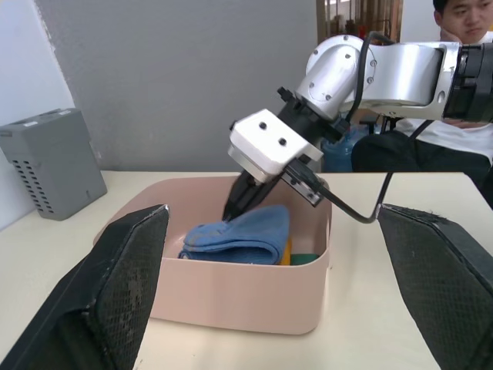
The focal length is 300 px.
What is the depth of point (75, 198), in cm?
59.3
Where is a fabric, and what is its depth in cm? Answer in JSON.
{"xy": [254, 238], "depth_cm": 29.9}
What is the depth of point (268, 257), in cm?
30.0
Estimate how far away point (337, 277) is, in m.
0.341
